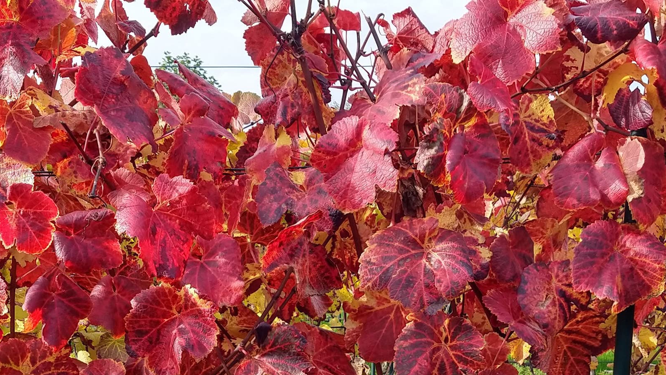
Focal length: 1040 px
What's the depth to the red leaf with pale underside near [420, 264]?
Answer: around 1.091m
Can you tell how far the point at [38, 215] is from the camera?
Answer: around 1.067m
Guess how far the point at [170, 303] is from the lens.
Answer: around 1.120m
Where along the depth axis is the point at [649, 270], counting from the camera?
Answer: around 1.113m
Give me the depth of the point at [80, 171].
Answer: around 1.192m
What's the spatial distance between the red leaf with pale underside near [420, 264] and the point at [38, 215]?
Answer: around 0.398m
